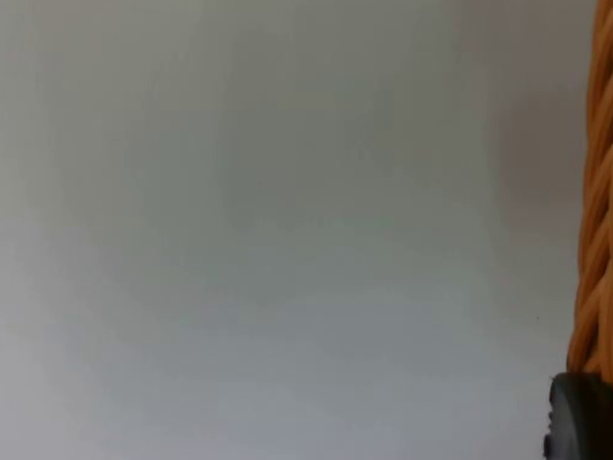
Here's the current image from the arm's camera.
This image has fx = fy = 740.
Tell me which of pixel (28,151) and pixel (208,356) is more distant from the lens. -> Pixel (208,356).
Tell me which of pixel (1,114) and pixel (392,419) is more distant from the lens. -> Pixel (392,419).
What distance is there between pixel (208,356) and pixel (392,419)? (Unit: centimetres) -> 7.0 centimeters.
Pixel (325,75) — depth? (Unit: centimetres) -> 21.8 centimeters.
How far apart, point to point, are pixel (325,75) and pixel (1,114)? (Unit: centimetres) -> 8.7 centimeters.
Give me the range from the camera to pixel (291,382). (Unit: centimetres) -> 23.7 centimeters.
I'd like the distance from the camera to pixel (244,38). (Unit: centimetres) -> 20.7 centimeters.
